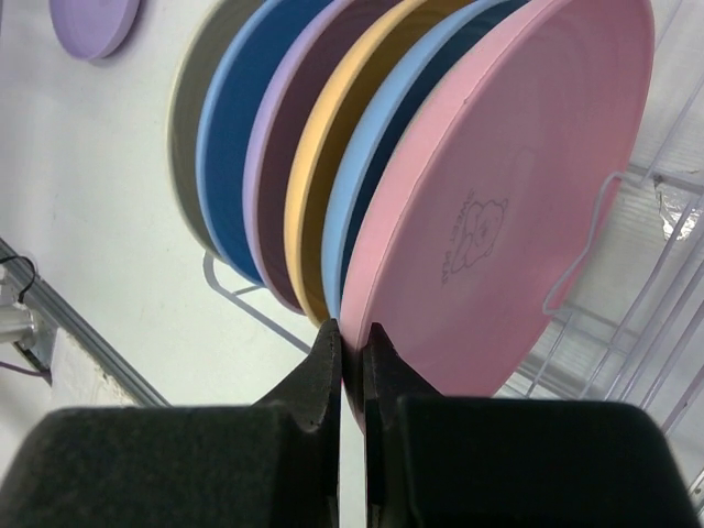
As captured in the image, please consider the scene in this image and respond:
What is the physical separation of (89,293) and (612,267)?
2.209ft

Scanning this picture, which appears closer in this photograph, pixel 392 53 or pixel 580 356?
pixel 392 53

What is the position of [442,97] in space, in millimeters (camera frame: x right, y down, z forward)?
(23, -45, 114)

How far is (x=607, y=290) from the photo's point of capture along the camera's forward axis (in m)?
0.291

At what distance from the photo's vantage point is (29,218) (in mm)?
725

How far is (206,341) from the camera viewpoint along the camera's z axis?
51.0 cm

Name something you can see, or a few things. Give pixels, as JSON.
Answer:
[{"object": "pink plate", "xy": [517, 209]}]

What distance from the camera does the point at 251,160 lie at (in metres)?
0.186

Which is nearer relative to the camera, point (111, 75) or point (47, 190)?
point (111, 75)

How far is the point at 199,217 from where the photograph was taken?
0.235 metres

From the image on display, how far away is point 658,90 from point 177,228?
1.585ft

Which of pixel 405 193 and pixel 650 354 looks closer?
pixel 405 193

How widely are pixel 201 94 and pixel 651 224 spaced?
27.8 cm

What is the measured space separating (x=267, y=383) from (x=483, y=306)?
0.324m

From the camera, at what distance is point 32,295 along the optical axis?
717 millimetres

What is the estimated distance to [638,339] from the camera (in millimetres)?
282

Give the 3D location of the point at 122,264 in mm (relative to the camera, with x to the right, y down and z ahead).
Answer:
(-323, -3, 591)

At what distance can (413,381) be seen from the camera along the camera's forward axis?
0.093 meters
